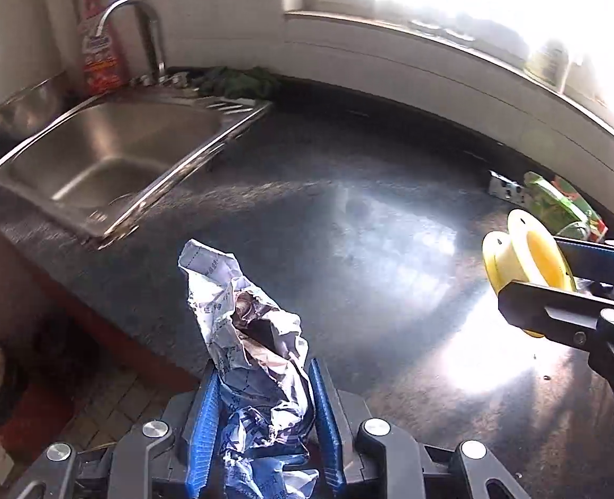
> From where the camera sits, does point (322, 134) lie nearer than the crumpled paper-and-plastic wad located at (256, 366)?
nope
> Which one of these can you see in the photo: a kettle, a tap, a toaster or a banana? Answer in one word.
Tap
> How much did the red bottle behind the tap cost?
Can't tell from a photo
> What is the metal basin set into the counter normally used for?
Washing dishes and hands
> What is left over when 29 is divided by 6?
Dividing 29 by 6 leaves a remainder of 5.
